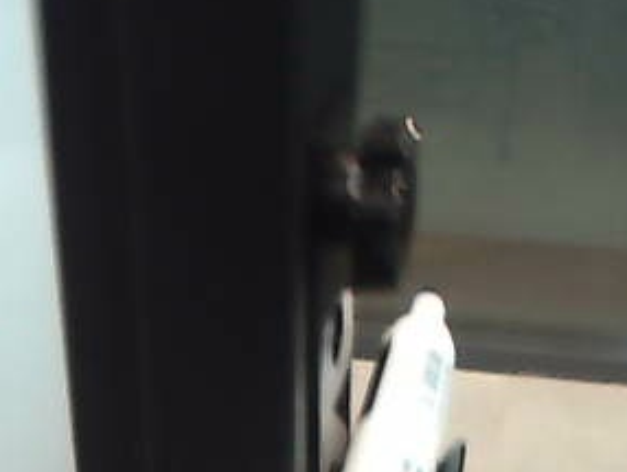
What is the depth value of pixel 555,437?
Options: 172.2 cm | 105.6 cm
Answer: 172.2 cm
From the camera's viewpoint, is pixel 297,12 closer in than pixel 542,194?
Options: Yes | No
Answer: Yes
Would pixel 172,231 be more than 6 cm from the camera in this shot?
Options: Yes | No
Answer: Yes
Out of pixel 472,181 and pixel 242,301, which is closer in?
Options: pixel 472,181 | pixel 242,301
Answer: pixel 242,301
